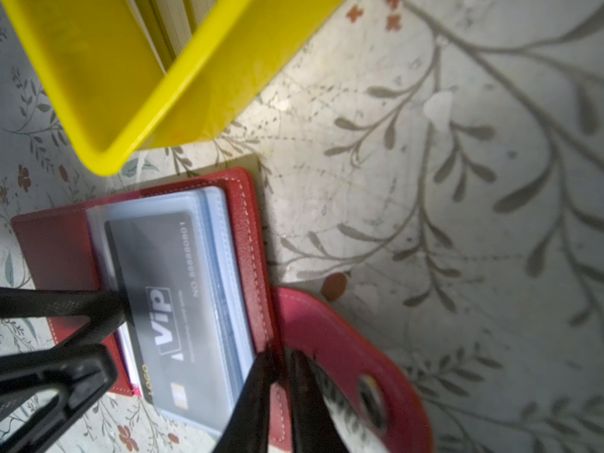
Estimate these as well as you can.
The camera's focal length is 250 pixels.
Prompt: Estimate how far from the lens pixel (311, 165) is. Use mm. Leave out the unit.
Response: 80

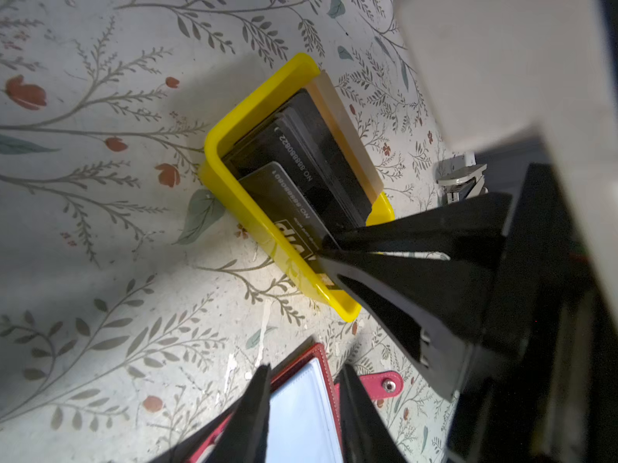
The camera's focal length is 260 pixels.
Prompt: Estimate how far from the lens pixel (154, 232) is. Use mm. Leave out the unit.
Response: 126

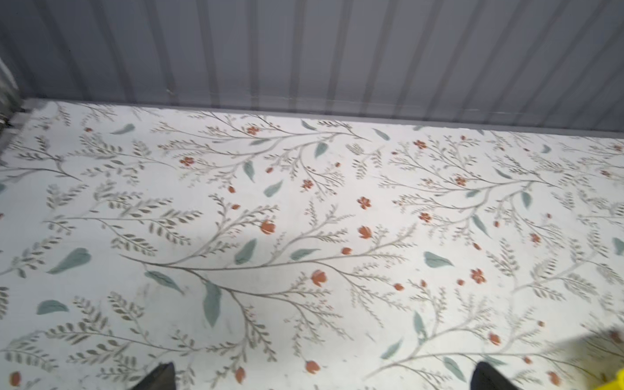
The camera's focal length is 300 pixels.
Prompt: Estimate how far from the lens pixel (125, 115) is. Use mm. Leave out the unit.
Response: 387

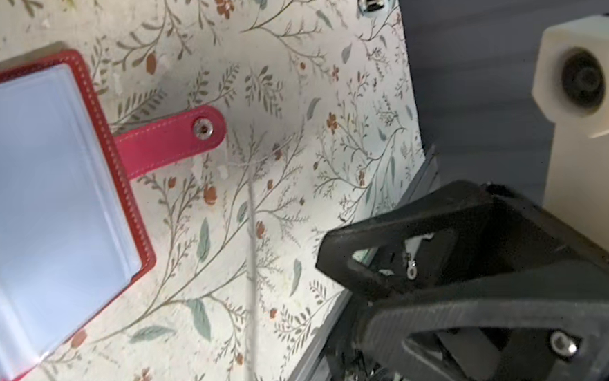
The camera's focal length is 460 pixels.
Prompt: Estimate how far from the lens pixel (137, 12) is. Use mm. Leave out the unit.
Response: 226

